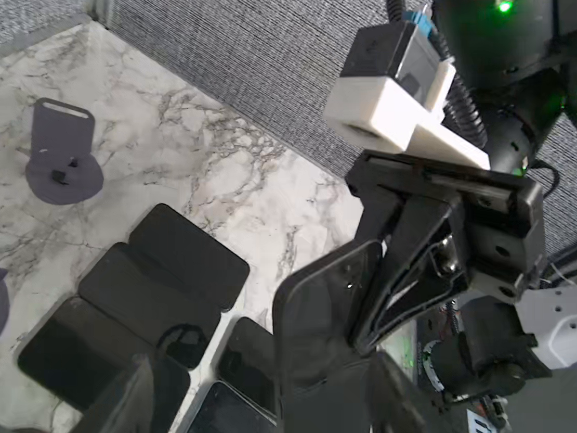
In the gripper's forward direction, the gap from the tips to the phone at [245, 368] measures 0.190 meters.
Relative to my fingers, the phone at [245, 368] is on my left.
